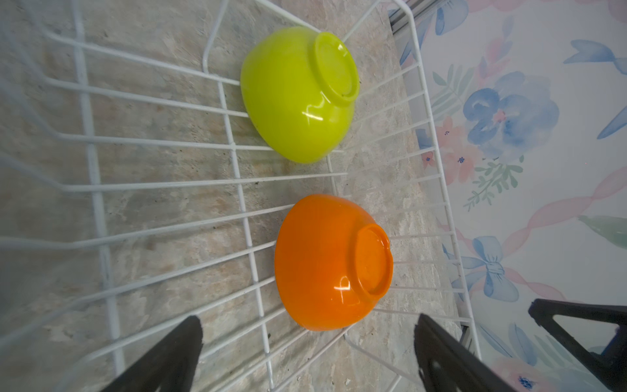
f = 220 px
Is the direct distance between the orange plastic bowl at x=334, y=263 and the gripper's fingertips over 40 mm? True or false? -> True.
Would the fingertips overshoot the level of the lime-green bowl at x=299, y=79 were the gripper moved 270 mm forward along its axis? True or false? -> True.
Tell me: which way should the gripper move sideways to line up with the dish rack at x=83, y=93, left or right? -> left
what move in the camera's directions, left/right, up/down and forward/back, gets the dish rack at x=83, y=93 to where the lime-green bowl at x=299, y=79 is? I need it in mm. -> right 133, up 20, forward 25
